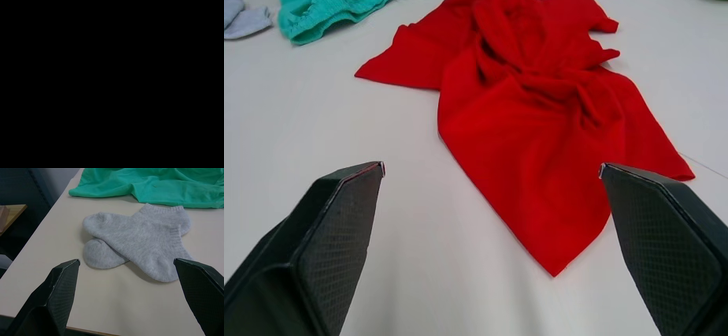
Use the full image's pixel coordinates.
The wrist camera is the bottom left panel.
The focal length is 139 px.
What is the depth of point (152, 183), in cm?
33.3
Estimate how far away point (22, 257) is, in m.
0.242
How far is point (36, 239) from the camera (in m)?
0.268
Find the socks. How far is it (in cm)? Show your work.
Pixel: (139, 248)
Endpoints: (85, 244), (181, 242)
Size in the image = sqrt((181 - 85)**2 + (244 - 242)**2) = 96 px
Physical size ~ 14.8 cm
Depth = focal length * physical size / size in the image = 139 * 14.8 / 96 = 21.4 cm
